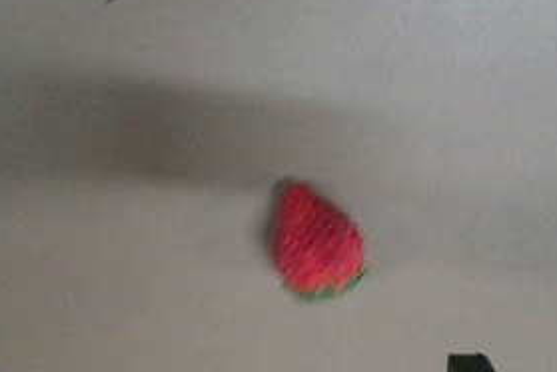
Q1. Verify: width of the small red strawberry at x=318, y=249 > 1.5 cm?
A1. yep

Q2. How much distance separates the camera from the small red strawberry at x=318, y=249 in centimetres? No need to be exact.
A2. about 26 cm

